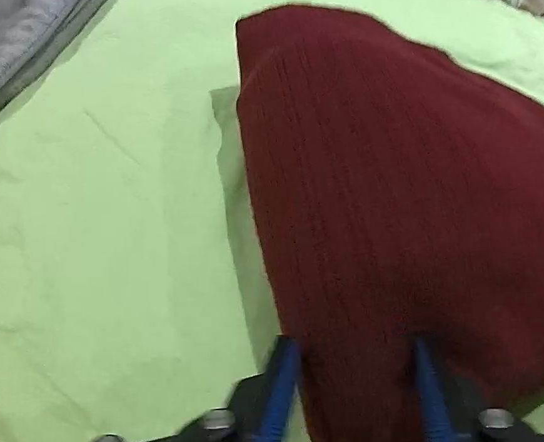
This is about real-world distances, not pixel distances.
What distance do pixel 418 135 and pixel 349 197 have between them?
1.69 inches

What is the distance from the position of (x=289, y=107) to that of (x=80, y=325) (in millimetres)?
140

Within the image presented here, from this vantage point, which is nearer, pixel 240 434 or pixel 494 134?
pixel 240 434

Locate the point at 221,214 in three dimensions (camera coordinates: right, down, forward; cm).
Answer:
(-2.8, -0.4, 20.9)

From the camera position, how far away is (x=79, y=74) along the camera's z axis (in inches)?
11.81

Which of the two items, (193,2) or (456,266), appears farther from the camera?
(193,2)

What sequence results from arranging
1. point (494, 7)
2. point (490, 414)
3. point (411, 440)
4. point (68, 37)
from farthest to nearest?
point (494, 7), point (68, 37), point (411, 440), point (490, 414)

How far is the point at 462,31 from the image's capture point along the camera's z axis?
36.8cm

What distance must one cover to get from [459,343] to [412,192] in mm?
57

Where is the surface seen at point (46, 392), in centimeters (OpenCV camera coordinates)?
(-10.7, 7.3, 14.2)

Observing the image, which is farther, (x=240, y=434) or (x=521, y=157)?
(x=521, y=157)

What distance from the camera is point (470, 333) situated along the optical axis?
11.4 centimetres

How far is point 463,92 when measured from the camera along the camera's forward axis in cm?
18.5

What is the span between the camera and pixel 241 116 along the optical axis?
0.667 ft

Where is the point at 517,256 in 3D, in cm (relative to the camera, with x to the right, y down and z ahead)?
(9.3, 1.3, 12.6)

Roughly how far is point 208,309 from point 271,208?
0.185 feet

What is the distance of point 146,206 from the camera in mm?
211

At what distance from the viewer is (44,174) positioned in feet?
0.74

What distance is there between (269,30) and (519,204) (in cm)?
17.7

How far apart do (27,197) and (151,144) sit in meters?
0.09

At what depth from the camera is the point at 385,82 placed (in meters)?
0.17

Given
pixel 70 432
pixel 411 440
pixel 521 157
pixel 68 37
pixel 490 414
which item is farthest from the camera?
pixel 68 37

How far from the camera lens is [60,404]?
13.9 cm
